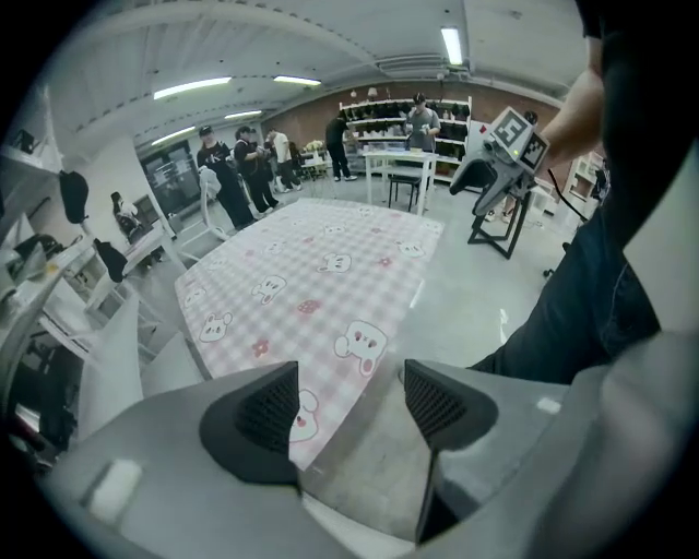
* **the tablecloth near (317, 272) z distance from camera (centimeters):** 40
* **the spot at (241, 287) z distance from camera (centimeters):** 38
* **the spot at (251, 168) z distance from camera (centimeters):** 203
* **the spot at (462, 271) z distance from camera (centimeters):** 126
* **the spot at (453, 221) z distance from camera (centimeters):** 187
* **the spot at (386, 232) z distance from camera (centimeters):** 50
